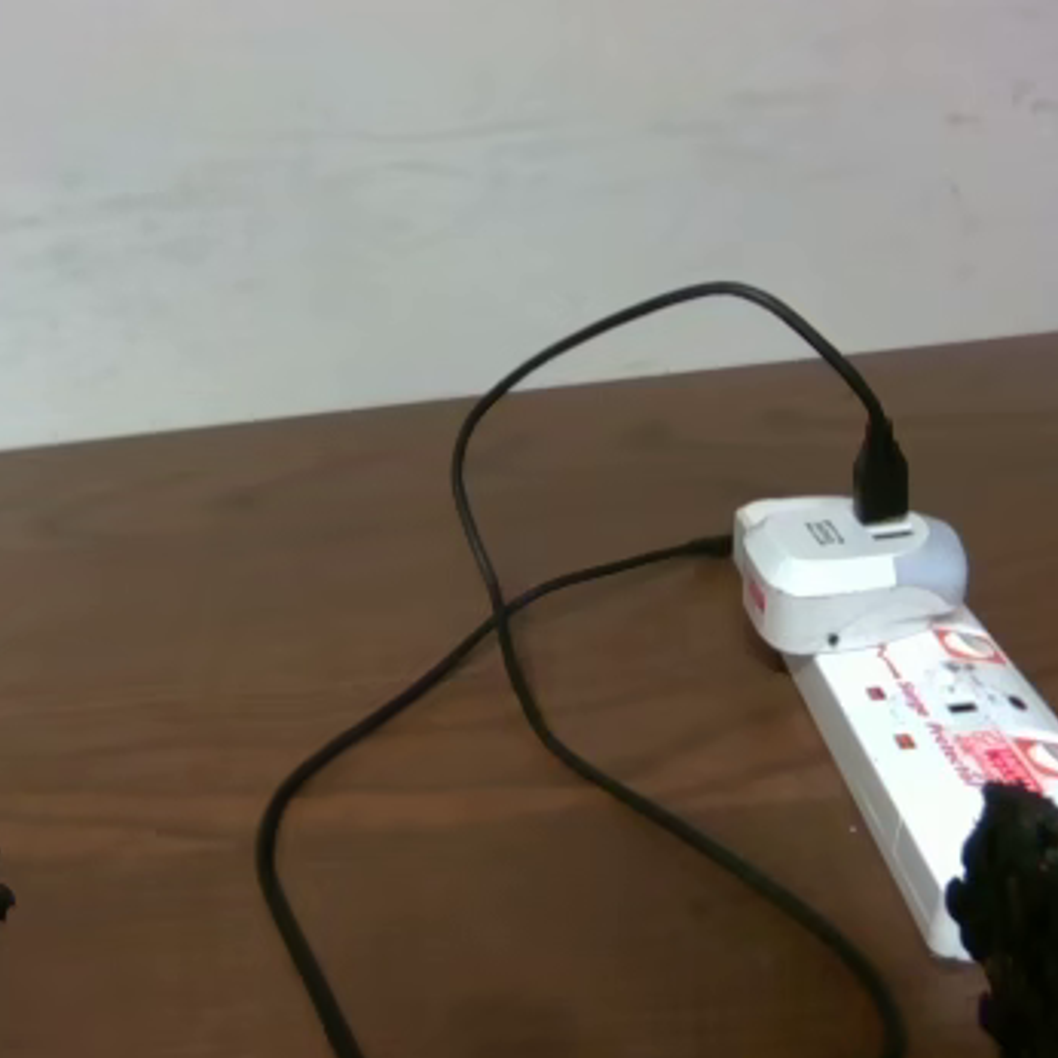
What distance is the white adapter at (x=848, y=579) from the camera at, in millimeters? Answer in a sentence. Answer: The white adapter at (x=848, y=579) lies at roughly 319 mm from the camera.
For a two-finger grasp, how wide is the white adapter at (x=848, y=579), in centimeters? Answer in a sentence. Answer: In reality, the white adapter at (x=848, y=579) is 7.0 cm wide.
